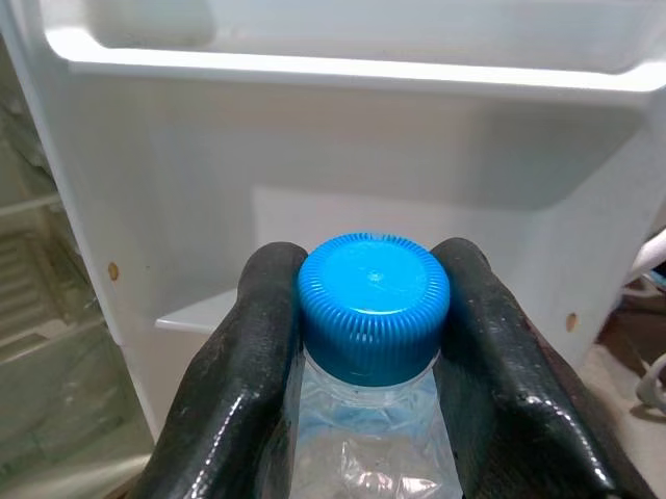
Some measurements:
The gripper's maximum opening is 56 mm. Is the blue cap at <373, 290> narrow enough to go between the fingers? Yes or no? yes
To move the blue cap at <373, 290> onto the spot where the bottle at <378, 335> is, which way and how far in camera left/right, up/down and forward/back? 0 mm to the right; 7 mm down; 5 mm back
